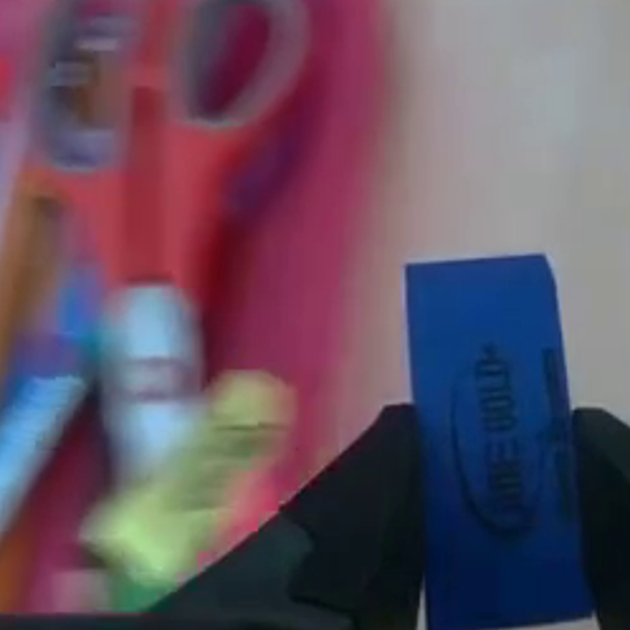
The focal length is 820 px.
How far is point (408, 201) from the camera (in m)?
0.21
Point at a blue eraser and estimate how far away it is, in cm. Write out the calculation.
Position in the image: (507, 580)
Edges: (481, 261), (511, 627)
Span in the image = √((511 − 481)² + (627 − 261)²) = 367 px
Actual span ≈ 4.5 cm
Distance = focal length × actual span / span in the image = 820 × 4.5 / 367 = 10.1 cm
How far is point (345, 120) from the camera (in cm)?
20.8
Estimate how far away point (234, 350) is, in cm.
20.3
